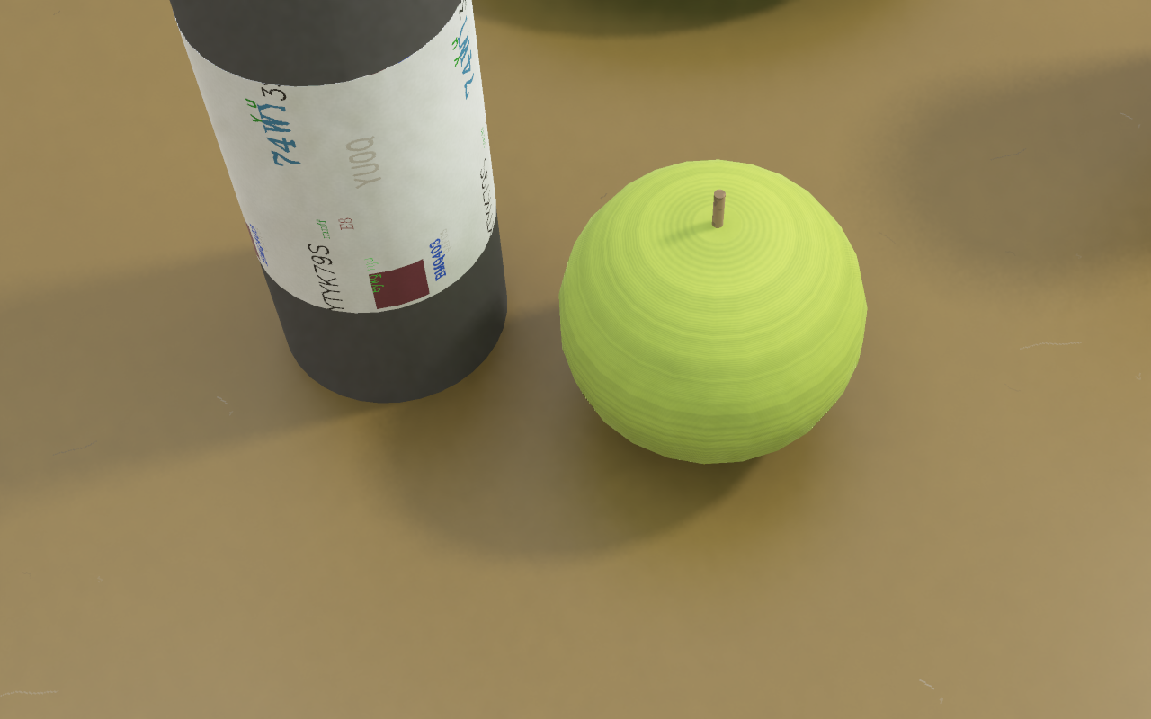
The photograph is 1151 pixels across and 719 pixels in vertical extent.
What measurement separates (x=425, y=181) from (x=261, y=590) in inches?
4.25

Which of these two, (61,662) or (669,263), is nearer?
(669,263)

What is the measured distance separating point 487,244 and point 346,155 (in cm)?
6.4

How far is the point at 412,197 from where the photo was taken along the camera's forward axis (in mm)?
321

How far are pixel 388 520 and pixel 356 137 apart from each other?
0.10 m

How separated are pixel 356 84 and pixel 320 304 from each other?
75mm

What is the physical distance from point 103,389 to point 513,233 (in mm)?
116

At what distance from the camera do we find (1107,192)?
0.41 m

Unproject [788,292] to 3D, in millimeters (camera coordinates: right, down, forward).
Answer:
(46, -14, 322)

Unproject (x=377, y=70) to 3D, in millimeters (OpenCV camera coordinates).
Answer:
(-38, -56, 288)

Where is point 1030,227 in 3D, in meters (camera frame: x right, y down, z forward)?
(0.124, -0.036, 0.407)

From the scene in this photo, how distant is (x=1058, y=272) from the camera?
1.307 feet

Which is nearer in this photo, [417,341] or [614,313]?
[614,313]

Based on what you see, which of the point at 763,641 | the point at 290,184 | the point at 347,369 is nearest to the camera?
the point at 290,184

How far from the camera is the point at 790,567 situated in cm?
35.3

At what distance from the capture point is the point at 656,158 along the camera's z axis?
1.395 feet

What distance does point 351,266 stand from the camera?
0.33 m

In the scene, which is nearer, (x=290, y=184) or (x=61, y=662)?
(x=290, y=184)

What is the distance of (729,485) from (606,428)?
35mm

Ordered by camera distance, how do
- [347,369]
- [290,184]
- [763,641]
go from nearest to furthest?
[290,184], [763,641], [347,369]

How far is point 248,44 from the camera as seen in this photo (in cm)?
28.0

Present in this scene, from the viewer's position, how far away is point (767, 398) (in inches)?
12.82

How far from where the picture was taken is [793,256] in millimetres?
325
